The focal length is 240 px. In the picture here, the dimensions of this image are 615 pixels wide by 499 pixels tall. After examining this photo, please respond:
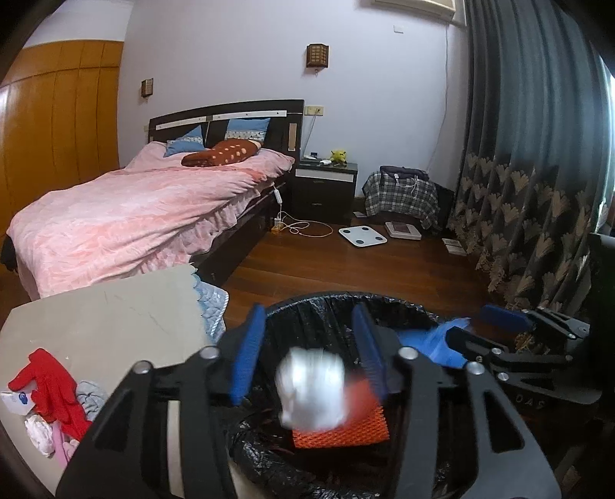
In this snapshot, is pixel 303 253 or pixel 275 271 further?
pixel 303 253

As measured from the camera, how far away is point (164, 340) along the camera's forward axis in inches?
10.61

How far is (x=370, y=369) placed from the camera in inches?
3.32

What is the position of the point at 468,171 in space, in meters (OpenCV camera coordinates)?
(1.240, -0.626, 1.463)

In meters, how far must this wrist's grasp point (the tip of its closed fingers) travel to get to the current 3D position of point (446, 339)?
0.108

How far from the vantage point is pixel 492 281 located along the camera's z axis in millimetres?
1072

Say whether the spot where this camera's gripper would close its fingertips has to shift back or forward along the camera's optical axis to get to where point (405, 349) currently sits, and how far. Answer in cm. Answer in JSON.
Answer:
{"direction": "back", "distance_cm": 5.1}

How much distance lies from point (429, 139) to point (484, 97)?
27.92 inches

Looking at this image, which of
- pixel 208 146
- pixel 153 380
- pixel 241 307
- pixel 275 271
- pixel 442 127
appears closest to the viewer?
pixel 153 380

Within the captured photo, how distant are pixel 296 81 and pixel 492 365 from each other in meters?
2.319

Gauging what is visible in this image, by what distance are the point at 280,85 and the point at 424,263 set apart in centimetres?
194.6

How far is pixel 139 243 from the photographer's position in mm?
609

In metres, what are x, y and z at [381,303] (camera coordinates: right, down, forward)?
(0.121, 0.087, 0.375)

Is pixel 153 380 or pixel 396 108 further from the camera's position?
pixel 396 108

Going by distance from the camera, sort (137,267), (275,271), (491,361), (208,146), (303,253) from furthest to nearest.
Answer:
(208,146), (303,253), (275,271), (137,267), (491,361)

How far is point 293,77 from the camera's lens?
1.727m

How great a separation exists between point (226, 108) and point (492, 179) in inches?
92.60

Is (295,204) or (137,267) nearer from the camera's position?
(137,267)

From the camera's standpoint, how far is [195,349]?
0.883 feet

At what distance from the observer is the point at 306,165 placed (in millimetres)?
1758

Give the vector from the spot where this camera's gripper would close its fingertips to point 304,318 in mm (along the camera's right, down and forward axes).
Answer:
(-7, 69, 230)

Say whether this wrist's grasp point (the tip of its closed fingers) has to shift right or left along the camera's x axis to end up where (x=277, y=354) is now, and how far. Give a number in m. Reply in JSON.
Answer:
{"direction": "left", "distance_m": 0.047}

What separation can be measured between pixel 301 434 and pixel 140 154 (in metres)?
2.764

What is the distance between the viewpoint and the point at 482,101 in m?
1.107

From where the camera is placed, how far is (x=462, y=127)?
5.274 ft

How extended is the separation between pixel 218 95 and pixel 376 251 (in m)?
2.145

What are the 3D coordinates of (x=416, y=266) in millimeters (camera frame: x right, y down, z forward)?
(691, 92, 1418)
